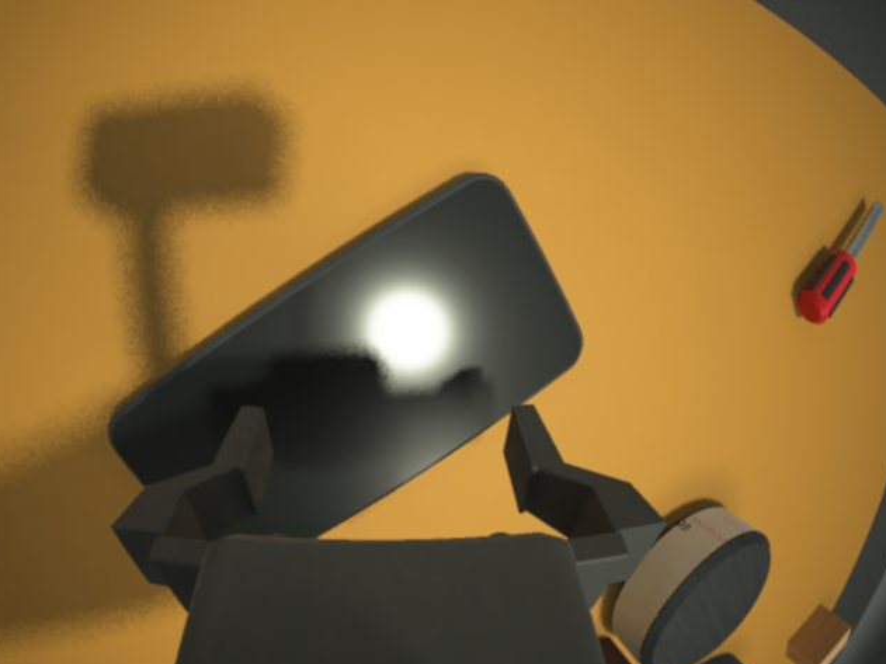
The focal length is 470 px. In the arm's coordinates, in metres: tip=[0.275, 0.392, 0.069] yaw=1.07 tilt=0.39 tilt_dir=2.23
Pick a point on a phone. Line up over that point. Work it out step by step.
Phone: pixel (369, 362)
Spot straight below the gripper: (378, 411)
Error right in the image: about -0.002 m
Error up in the image: about 0.015 m
Image right, in the arm's axes = (cos(yaw), sin(yaw)) = (cos(1.07), sin(1.07)) = (0.480, 0.877)
Image up, in the arm's axes = (-sin(yaw), cos(yaw)) = (-0.877, 0.480)
Move = error right * image right + error up * image up = -0.002 * (0.480, 0.877) + 0.015 * (-0.877, 0.480) = (-0.014, 0.005) m
Goal = tip + move = (0.275, 0.392) + (-0.014, 0.005) = (0.261, 0.397) m
Distance to move = sqrt((-0.014)^2 + 0.005^2) = 0.015 m
Already lined up (within 0.02 m)? 0.015 < 0.02, so yes
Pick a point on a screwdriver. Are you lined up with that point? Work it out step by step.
Screwdriver: pixel (836, 273)
Spot straight below the gripper: (378, 411)
Error right in the image: about 0.227 m
Error up in the image: about 0.047 m
Image right, in the arm's axes = (cos(yaw), sin(yaw)) = (cos(1.07), sin(1.07)) = (0.480, 0.877)
Image up, in the arm's axes = (-sin(yaw), cos(yaw)) = (-0.877, 0.480)
Move = error right * image right + error up * image up = 0.227 * (0.480, 0.877) + 0.047 * (-0.877, 0.480) = (0.068, 0.222) m
Goal = tip + move = (0.275, 0.392) + (0.068, 0.222) = (0.343, 0.614) m
Distance to move = sqrt(0.068^2 + 0.222^2) = 0.232 m
Lined up (within 0.02 m)? 0.232 >= 0.02, so no
